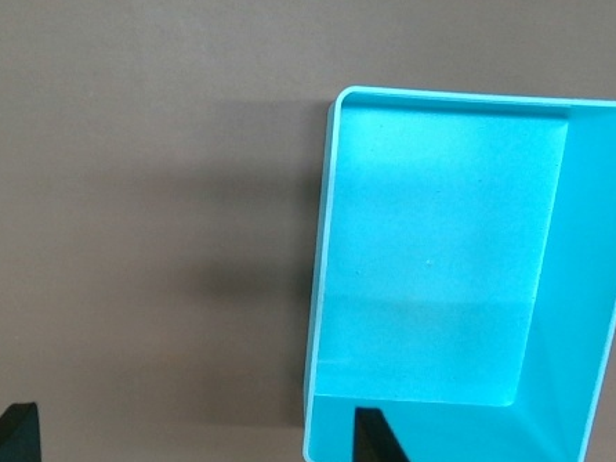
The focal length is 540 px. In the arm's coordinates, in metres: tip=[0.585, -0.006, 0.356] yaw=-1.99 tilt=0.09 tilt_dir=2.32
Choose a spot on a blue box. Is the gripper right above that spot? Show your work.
Blue box: pixel (479, 216)
Spot straight below the gripper: (234, 214)
Offset right in the image ≈ 0.236 m
Offset up in the image ≈ -0.004 m
Image right, in the arm's axes = (cos(yaw), sin(yaw)) = (cos(-1.99), sin(-1.99)) = (-0.407, -0.913)
Image up, in the arm's axes = (-sin(yaw), cos(yaw)) = (0.913, -0.407)
Move = offset right × image right + offset up × image up = 0.236 × (-0.407, -0.913) + (-0.004) × (0.913, -0.407) = (-0.100, -0.214) m
Target = tip + move = (0.585, -0.006) + (-0.100, -0.214) = (0.485, -0.220) m
Length of the move = √((-0.100)² + (-0.214)²) = 0.236 m
Lined up (within 0.02 m)? 0.236 ≥ 0.02, so no
